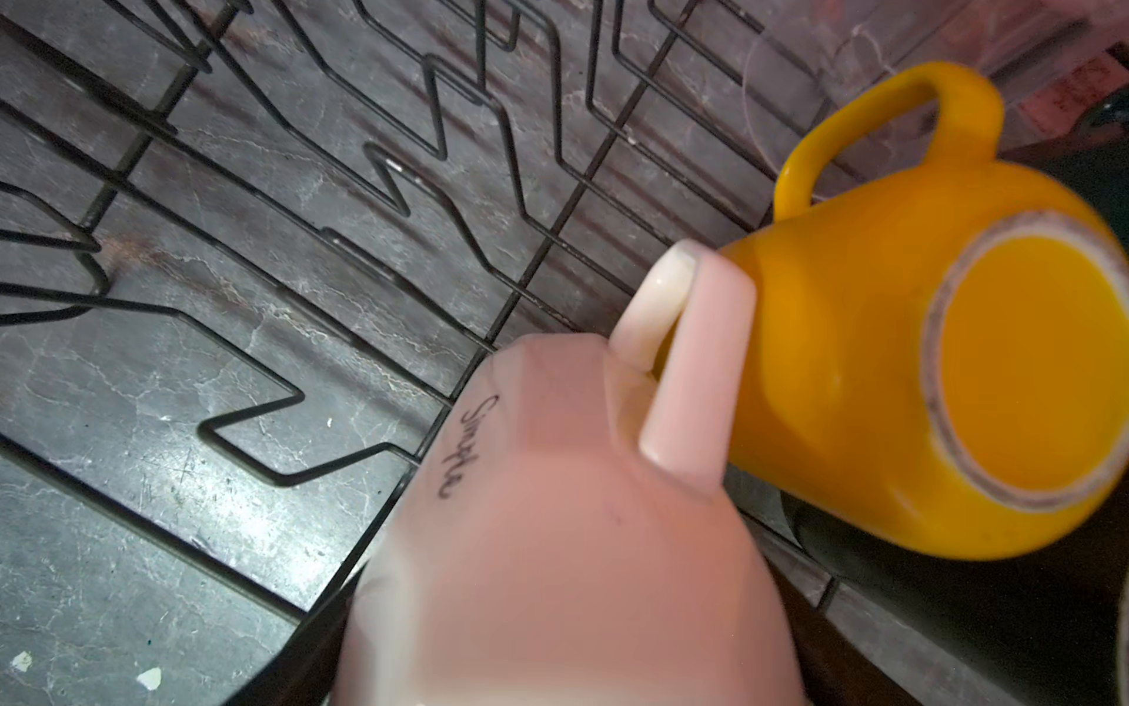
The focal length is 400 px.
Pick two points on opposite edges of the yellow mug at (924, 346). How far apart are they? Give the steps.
Actual span ~ 11.2 cm
Edges: (924, 64), (924, 553)
Span in pixels = 553 - 64 = 489 px
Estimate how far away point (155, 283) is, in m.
0.17
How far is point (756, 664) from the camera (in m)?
0.05
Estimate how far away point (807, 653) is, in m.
0.07
